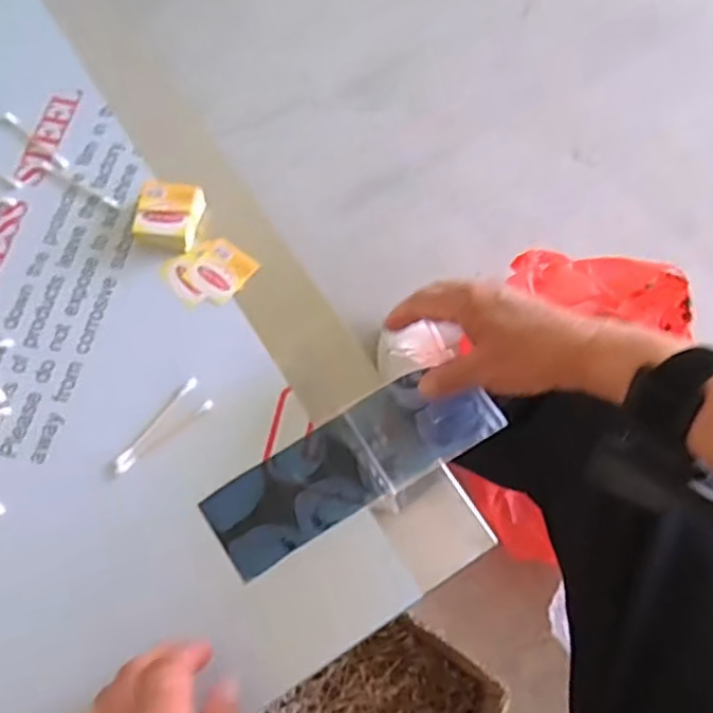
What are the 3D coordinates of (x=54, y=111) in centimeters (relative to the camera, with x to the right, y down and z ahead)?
(-24.3, -19.7, 55.5)

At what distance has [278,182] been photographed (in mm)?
1076

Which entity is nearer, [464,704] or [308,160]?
[464,704]

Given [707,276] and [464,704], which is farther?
[707,276]

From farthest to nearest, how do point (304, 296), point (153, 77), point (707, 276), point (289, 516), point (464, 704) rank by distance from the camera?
point (707, 276)
point (464, 704)
point (153, 77)
point (304, 296)
point (289, 516)

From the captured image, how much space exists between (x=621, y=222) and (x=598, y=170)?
0.096 m

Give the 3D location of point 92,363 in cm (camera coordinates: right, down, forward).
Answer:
(-18.2, 0.5, 47.4)

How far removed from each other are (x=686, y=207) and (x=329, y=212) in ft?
1.954

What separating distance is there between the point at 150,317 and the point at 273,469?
0.143 meters

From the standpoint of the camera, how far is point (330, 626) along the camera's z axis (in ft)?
1.382

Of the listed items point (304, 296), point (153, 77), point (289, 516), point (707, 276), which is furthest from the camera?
point (707, 276)

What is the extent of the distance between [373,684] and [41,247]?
0.563 m

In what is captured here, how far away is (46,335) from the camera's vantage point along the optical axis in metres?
0.479

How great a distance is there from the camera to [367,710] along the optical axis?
2.427 feet

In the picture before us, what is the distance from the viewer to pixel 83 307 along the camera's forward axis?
0.489 meters

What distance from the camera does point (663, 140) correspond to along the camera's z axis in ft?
3.801

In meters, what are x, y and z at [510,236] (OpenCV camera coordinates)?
(0.228, -0.178, 1.022)

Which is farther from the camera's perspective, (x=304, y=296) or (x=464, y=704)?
(x=464, y=704)

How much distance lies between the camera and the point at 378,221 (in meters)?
1.092

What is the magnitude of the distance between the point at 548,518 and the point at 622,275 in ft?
1.468

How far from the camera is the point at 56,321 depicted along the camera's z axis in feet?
1.589

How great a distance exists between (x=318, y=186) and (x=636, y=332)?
31.67 inches

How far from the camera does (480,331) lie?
0.398m
